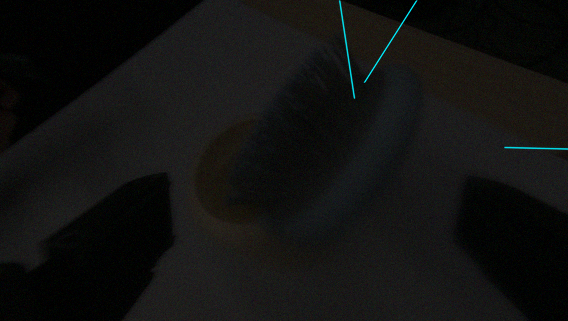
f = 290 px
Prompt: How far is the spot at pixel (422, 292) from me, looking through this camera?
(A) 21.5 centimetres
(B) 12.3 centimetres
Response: A

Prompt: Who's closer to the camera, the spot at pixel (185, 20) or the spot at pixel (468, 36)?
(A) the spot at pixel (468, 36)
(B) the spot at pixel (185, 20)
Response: B

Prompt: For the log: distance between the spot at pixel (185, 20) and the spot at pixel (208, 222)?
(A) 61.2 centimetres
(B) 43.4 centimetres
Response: B

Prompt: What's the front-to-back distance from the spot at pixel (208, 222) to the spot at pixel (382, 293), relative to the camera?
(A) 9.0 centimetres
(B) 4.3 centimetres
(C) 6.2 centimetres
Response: B

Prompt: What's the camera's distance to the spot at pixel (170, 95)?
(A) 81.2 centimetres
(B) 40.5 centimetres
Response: B

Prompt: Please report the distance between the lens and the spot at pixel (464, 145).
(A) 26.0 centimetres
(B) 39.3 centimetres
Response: A

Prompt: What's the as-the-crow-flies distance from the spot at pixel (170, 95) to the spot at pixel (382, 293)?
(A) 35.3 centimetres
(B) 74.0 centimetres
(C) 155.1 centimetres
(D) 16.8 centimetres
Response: A

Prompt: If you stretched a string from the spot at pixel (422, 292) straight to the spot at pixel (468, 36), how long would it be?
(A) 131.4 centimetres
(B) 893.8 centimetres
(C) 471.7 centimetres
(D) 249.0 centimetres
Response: A

